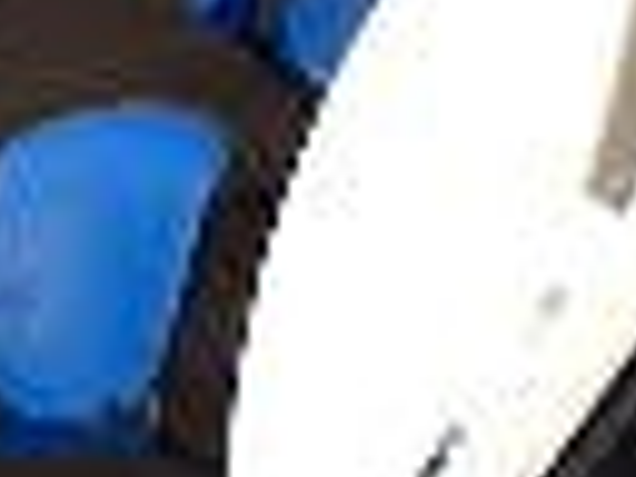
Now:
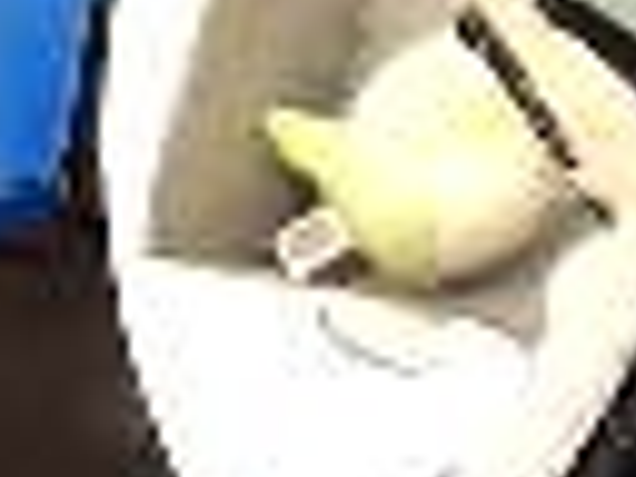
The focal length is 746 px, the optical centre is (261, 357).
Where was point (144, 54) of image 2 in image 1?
[299, 364]
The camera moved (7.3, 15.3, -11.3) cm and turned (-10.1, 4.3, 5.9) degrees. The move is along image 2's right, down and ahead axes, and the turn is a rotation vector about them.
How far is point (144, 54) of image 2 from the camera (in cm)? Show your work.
Same point in image 1: (299, 364)
Lens distortion: too large to triangulate
Depth ≈ 52.0 cm
